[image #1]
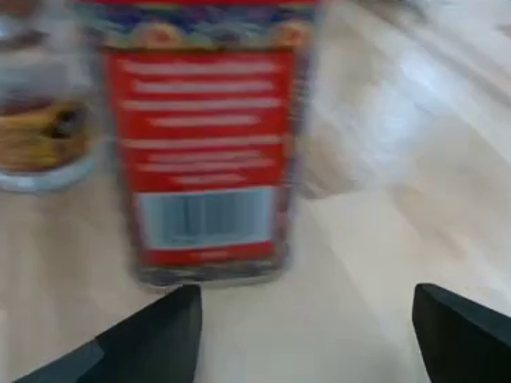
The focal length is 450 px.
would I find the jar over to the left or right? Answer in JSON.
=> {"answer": "left"}
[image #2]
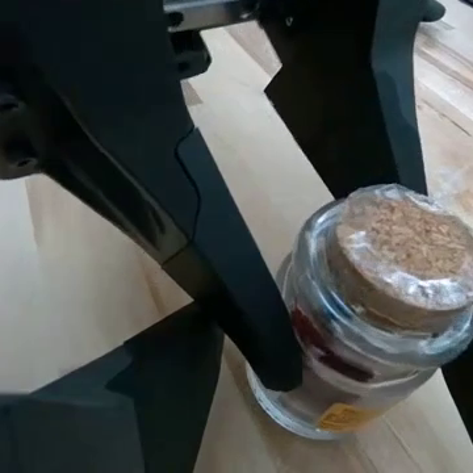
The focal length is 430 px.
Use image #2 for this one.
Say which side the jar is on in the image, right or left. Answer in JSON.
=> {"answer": "right"}
